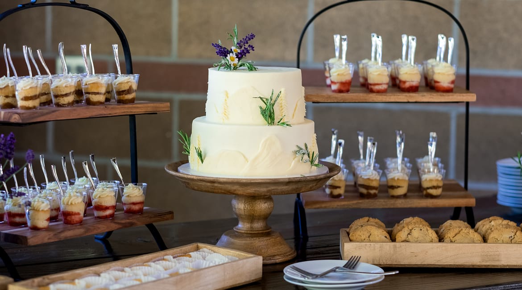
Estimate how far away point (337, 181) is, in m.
2.582
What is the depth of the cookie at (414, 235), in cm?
233.4
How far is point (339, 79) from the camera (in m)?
2.585
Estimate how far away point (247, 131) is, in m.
2.317
